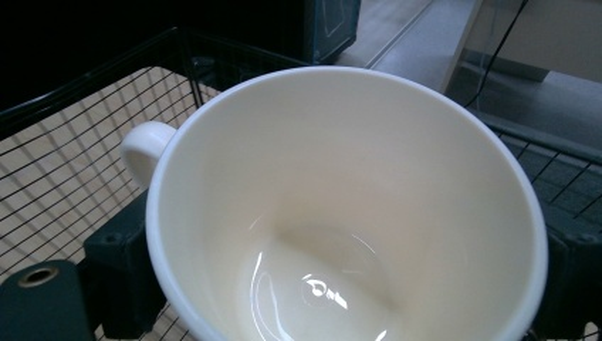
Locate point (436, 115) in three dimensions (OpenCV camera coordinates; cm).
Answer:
(3.9, -1.6, 8.9)

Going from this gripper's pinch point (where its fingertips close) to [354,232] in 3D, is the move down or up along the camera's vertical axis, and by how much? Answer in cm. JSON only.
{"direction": "down", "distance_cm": 2.0}

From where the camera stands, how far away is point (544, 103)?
1.583 meters

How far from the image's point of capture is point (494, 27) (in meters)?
1.181

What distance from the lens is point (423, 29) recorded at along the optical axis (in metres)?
2.084

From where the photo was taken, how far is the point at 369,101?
0.097 meters

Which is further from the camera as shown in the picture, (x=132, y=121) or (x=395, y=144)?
(x=132, y=121)

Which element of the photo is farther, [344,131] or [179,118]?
[179,118]

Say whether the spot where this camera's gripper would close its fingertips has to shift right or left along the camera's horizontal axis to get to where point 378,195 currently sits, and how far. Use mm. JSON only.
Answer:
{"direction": "right", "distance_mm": 20}

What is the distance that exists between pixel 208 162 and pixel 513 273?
78 mm

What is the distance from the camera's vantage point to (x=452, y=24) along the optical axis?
2133 millimetres

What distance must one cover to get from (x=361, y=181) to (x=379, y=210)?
1.4 cm

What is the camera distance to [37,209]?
0.314 metres

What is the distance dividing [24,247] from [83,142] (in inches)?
5.79

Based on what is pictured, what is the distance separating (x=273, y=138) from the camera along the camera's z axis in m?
0.101

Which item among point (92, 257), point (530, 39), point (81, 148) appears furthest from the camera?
point (530, 39)

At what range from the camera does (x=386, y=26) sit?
211.0cm

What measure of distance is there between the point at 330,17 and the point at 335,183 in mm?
1550

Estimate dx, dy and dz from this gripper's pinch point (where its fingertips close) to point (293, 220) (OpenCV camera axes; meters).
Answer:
(-0.012, 0.015, 0.020)

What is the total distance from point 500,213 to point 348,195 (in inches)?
2.23

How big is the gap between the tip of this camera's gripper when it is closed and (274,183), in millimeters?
19

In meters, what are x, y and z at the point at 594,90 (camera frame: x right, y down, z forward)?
(1.587, -0.432, 1.659)

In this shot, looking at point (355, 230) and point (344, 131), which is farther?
point (355, 230)

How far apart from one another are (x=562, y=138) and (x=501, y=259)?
1.783 meters

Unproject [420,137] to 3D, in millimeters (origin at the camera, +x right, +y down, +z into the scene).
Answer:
(37, -10, 95)

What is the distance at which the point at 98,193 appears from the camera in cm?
32.9

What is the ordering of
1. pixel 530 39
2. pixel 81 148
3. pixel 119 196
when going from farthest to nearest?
pixel 530 39 → pixel 81 148 → pixel 119 196
